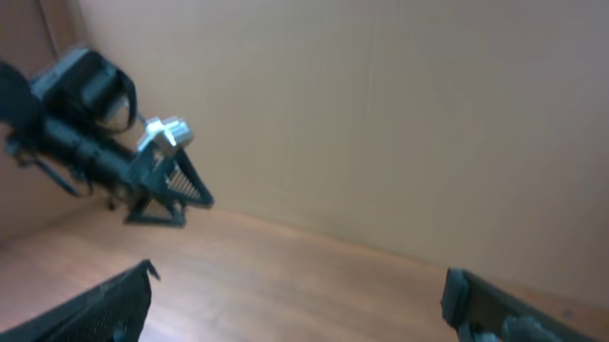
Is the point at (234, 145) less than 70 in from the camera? yes
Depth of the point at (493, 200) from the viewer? 572 mm
